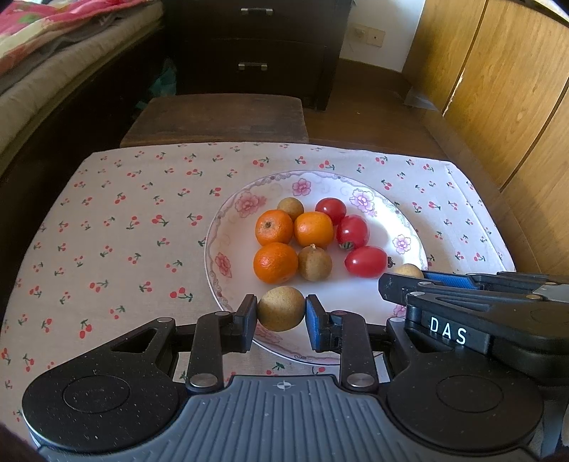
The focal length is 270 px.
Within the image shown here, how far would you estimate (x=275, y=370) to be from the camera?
0.181 meters

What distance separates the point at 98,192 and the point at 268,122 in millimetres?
257

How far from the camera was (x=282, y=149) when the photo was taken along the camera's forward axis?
324 mm

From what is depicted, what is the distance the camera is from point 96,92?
339 mm

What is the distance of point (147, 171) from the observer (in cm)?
28.8

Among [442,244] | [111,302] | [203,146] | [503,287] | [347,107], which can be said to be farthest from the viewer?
[347,107]

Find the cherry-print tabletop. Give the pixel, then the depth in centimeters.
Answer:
[124, 227], 23.6 centimeters

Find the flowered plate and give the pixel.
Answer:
(409, 227)

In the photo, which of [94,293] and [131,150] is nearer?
[94,293]

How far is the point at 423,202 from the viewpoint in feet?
0.993

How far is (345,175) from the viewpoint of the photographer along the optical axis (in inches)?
12.48

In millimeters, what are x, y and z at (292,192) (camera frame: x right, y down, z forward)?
(8, -51, 263)

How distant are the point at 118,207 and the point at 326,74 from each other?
0.799 metres

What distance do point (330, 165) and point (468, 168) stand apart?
725 millimetres

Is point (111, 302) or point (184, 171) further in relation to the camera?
point (184, 171)

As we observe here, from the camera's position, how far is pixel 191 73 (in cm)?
70.5

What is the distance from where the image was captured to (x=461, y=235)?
276mm

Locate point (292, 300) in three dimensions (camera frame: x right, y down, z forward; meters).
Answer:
(0.005, 0.032, 0.145)

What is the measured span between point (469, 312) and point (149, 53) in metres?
0.807
